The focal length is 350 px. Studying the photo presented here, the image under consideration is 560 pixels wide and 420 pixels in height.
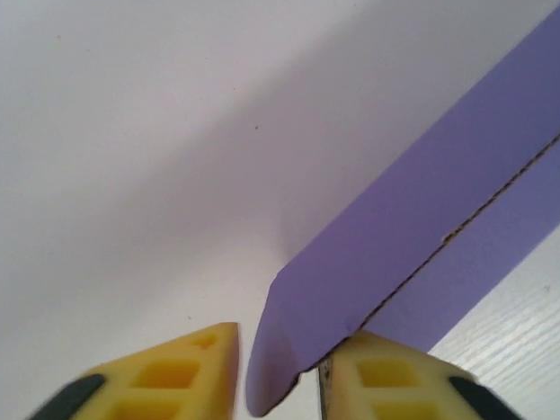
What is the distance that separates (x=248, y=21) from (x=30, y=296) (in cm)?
22.6

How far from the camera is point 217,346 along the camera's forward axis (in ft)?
0.248

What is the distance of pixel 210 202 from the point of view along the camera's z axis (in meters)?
0.217

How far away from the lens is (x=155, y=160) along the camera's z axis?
0.221 metres

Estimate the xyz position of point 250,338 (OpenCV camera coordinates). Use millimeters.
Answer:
(-18, 77, 212)

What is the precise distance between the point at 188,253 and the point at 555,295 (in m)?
0.212

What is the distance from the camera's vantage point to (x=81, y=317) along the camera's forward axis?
219mm

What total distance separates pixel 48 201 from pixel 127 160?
5.9cm

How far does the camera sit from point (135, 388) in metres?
0.061

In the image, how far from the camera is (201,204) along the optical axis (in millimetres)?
217

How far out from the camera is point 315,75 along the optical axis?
21.6 cm

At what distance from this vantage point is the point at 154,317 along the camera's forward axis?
0.216 m

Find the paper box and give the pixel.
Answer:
(422, 199)

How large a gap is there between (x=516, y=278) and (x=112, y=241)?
24.1cm

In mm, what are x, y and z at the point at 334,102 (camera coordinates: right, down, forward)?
(33, -66, 215)
